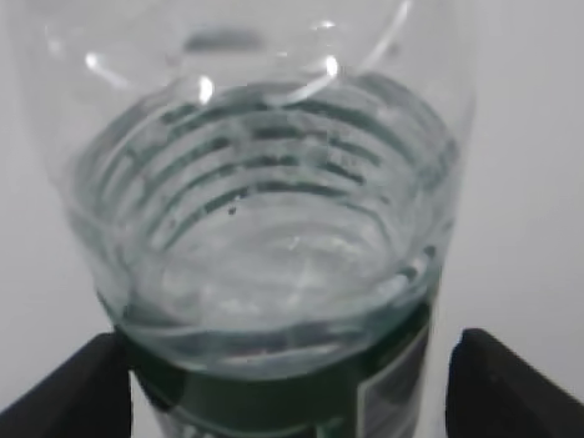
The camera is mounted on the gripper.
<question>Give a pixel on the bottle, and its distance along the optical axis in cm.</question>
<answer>column 262, row 258, 20.2 cm</answer>
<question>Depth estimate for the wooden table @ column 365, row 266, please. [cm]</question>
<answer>Not in this picture.</answer>
